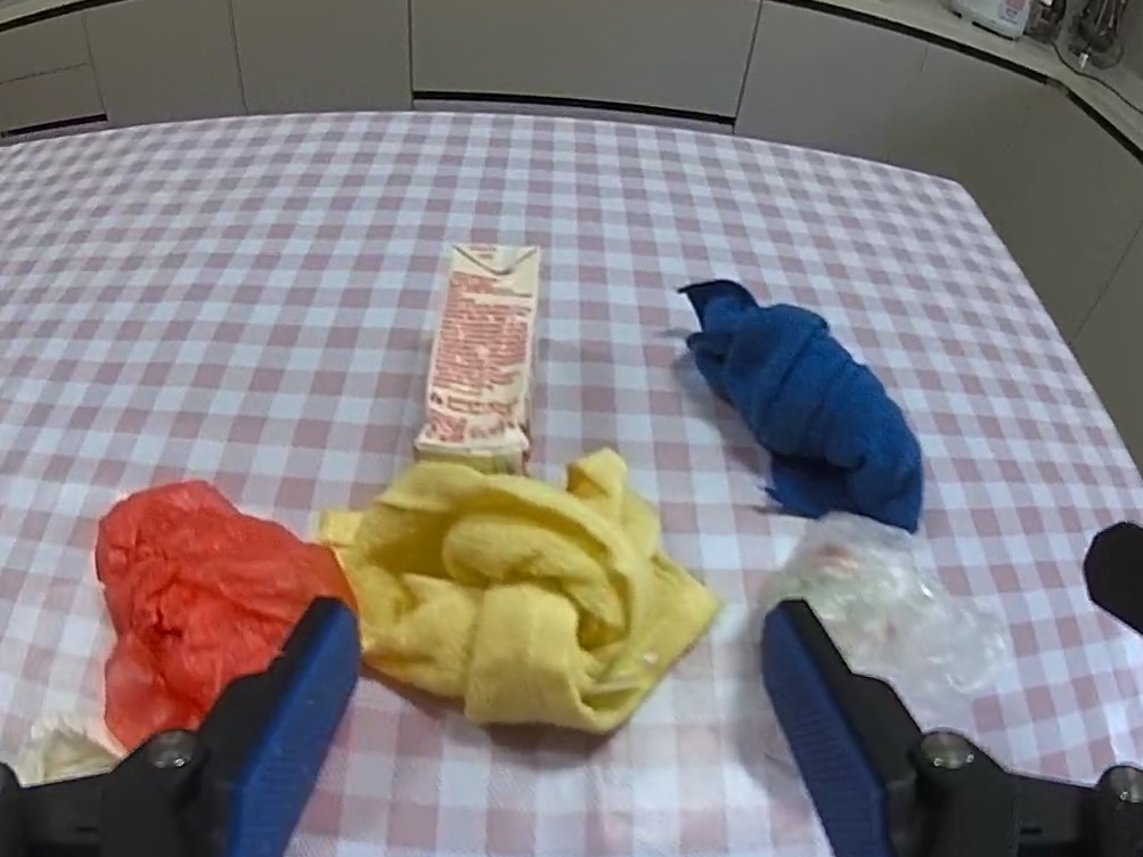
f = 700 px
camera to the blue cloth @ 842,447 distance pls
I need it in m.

0.246 metres.

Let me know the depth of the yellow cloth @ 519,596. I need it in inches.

7.2 inches.

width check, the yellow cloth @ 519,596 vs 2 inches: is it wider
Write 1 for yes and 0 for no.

1

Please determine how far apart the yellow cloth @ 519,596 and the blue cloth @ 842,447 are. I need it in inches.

5.5 inches.

